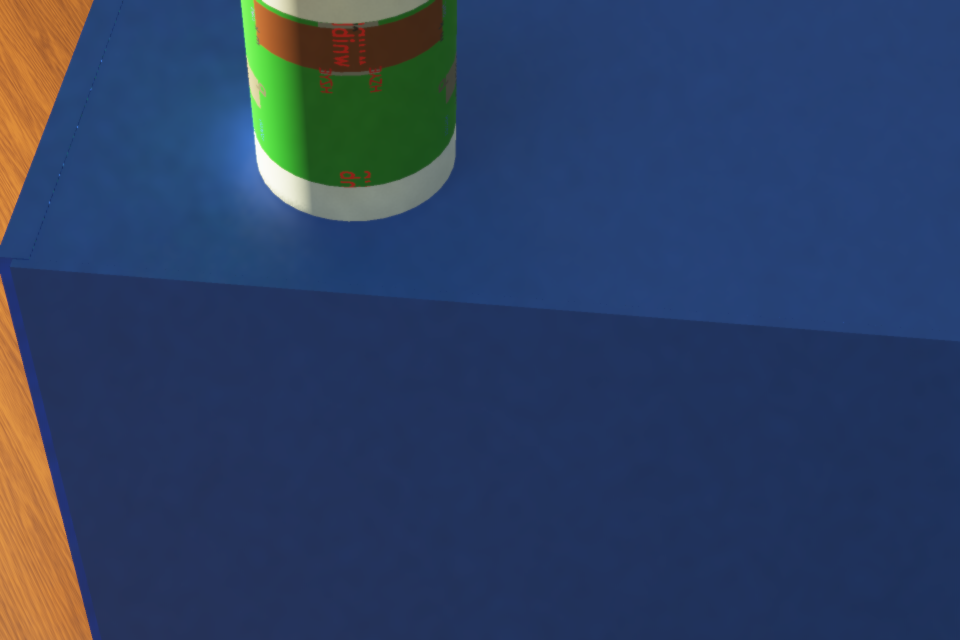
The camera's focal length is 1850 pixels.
What is the depth value of pixel (957,397)? I need it in cm. Reply in plain English. Somewhere near 58.4cm.
What is the depth value of pixel (942,606)? I need it in cm. Reply in plain English. I'd say 66.7cm.
depth check: pixel (145,620) beyond pixel (879,149)? yes
Judging from the image, how far is pixel (145,620) from pixel (942,606)? I need it in cm. Reply in plain English. I get 30.3cm.
